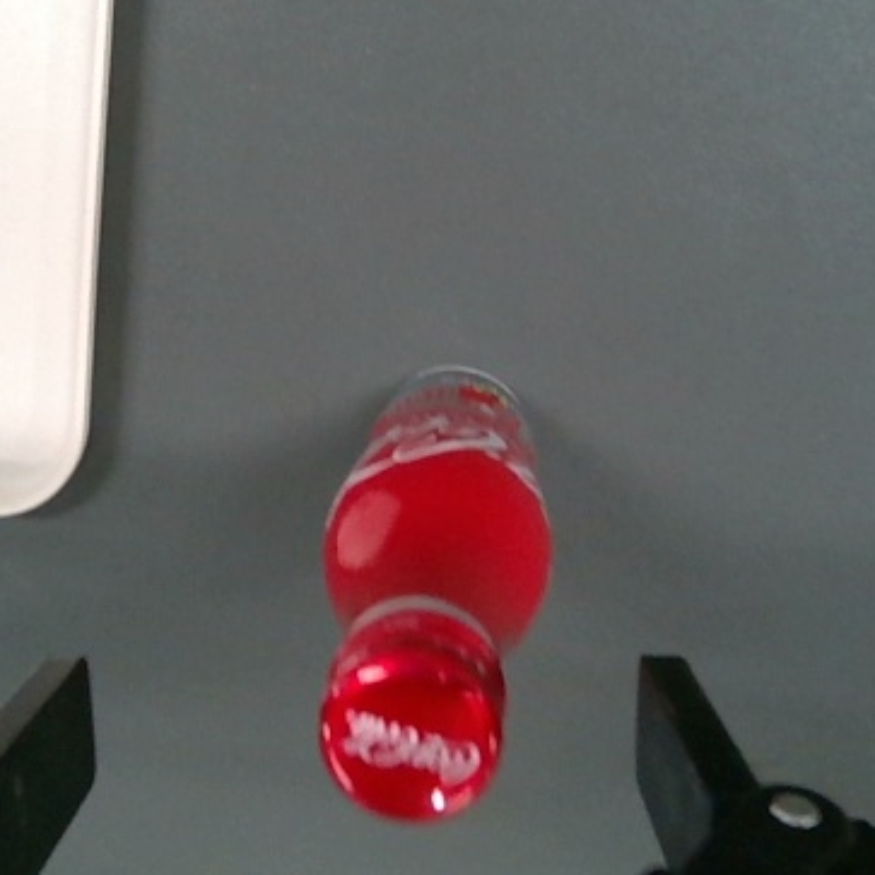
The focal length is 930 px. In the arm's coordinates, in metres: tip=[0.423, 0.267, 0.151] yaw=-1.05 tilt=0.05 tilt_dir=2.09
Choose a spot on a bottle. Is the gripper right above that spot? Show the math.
Bottle: at (437, 548)
Going straight down, the gripper lands at: (355, 674)
Error right in the image ≈ 0.014 m
Error up in the image ≈ 0.010 m
Image right, in the arm's axes = (cos(yaw), sin(yaw)) = (cos(-1.05), sin(-1.05)) = (0.498, -0.867)
Image up, in the arm's axes = (-sin(yaw), cos(yaw)) = (0.867, 0.498)
Move = error right × image right + error up × image up = 0.014 × (0.498, -0.867) + 0.010 × (0.867, 0.498) = (0.016, -0.007) m
New position = tip + move = (0.423, 0.267) + (0.016, -0.007) = (0.439, 0.260) m
Length of the move = √(0.016² + (-0.007)²) = 0.017 m
Lined up (within 0.02 m)? 0.017 < 0.02, so yes
